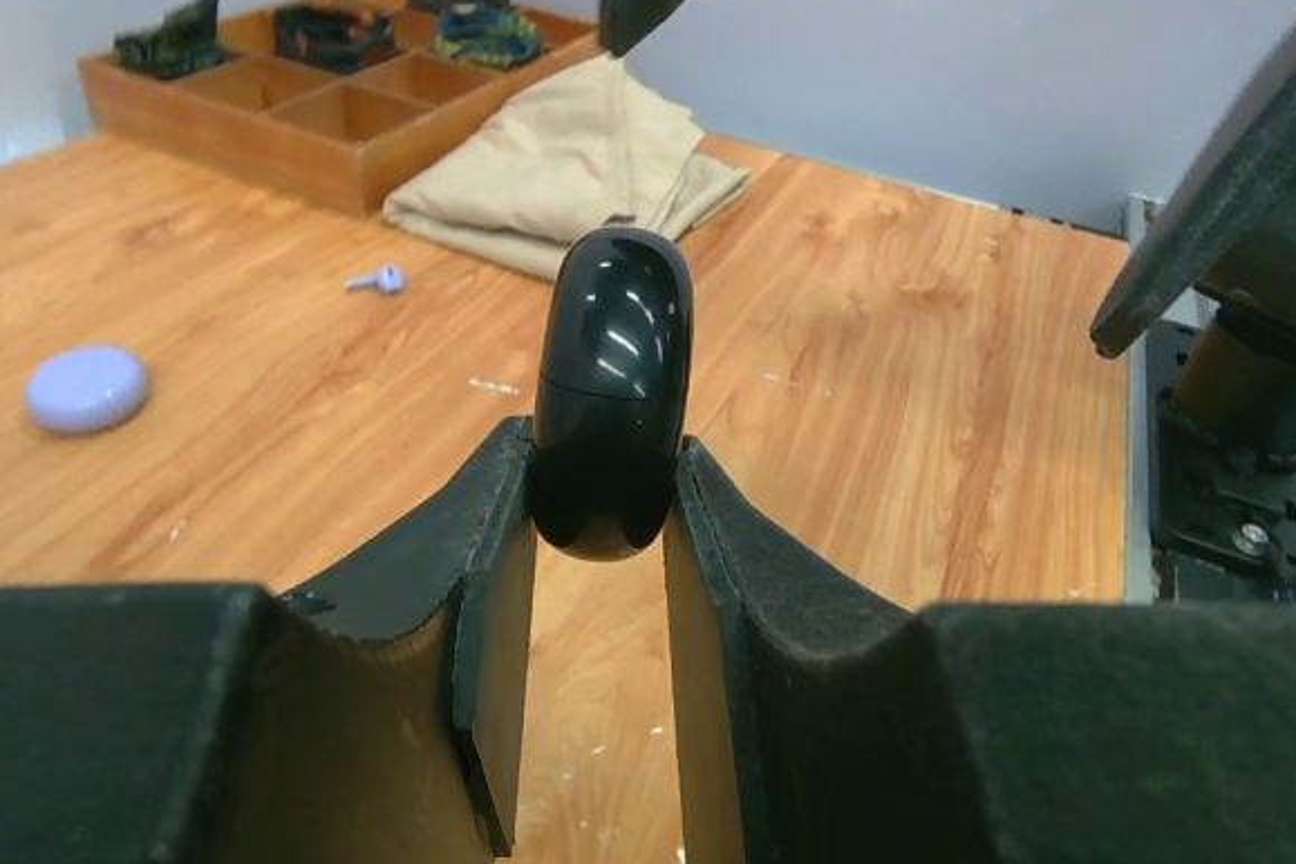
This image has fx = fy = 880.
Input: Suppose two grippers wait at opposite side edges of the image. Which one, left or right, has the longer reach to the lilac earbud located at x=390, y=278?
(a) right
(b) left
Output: (a) right
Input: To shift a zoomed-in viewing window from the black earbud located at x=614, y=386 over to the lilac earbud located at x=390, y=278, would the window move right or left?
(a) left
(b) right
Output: (a) left
